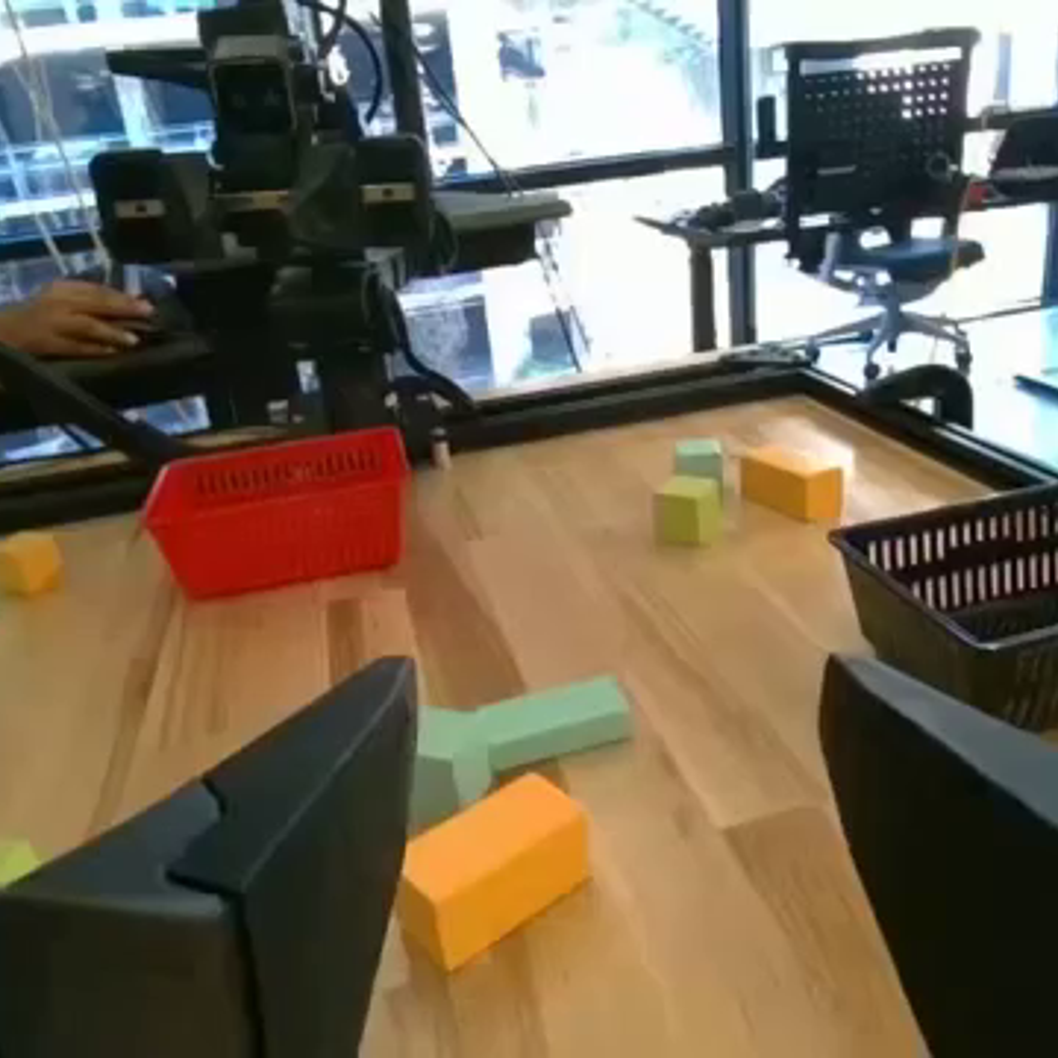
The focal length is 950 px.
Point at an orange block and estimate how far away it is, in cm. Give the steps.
Position in the image: (501, 856)
Endpoints: (403, 924), (577, 808)
Span in pixels = sqrt((577 - 403)^2 + (924 - 808)^2) = 209 px
Real span: about 6.6 cm
Distance = focal length * real span / span in pixels = 950 * 6.6 / 209 = 30.0 cm
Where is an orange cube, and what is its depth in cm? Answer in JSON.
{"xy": [24, 559], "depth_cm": 58.5}
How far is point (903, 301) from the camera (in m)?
3.261
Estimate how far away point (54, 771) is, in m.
0.416
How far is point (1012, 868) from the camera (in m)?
0.070
